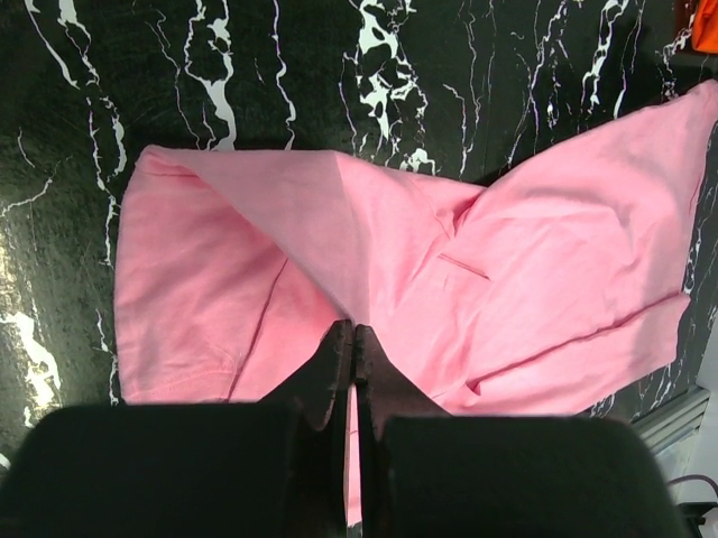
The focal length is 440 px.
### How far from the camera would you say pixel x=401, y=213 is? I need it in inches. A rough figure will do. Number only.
11

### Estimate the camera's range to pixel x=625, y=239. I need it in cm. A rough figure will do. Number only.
45

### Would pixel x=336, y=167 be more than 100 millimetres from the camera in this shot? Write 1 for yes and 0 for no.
1

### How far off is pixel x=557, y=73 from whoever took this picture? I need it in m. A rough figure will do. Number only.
0.34

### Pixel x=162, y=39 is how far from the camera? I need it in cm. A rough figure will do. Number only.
21

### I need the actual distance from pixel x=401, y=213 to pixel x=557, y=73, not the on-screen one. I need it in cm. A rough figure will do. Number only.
18

